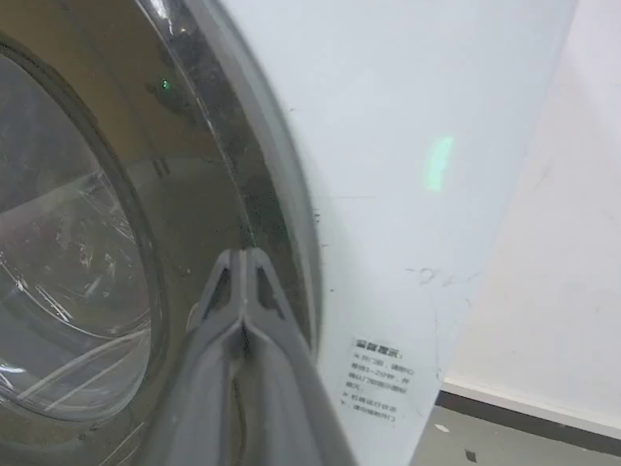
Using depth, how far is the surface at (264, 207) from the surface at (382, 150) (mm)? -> 55mm
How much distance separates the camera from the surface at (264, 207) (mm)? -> 150mm
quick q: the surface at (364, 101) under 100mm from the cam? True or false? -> false
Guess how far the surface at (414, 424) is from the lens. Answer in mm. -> 218mm
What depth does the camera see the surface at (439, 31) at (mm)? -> 149mm
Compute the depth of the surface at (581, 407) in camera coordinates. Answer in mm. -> 795mm
